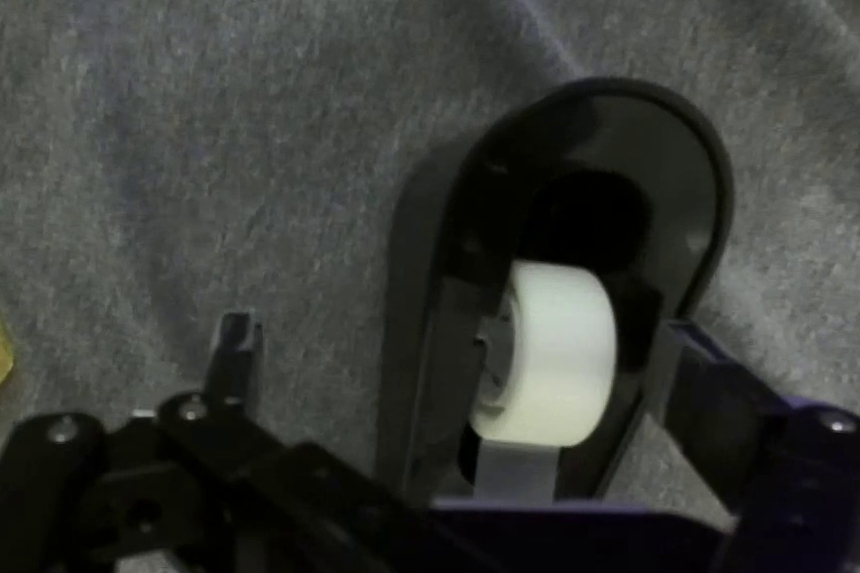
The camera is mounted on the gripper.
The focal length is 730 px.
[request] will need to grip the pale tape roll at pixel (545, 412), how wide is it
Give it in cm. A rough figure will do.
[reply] 2 centimetres.
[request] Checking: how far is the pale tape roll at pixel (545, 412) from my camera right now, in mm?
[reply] 156 millimetres.
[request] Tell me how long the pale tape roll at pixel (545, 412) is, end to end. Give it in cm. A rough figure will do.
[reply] 4 centimetres.
